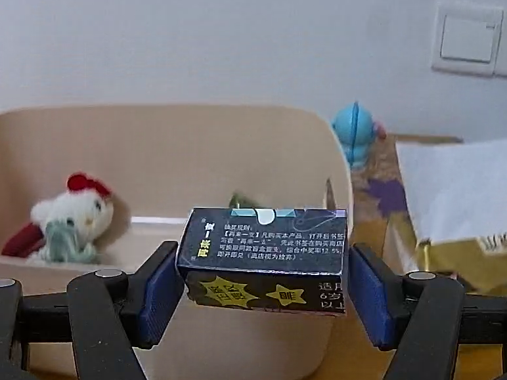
I'm wondering whether the dark printed box is less wide than 0.4 inches.
=> No.
Hey, which is nearer the camera, the dark printed box or the plush chicken?
=> The dark printed box.
What's the camera depth reading for the beige bin? A rough figure will do. Spell it out.
=> Sixteen inches.
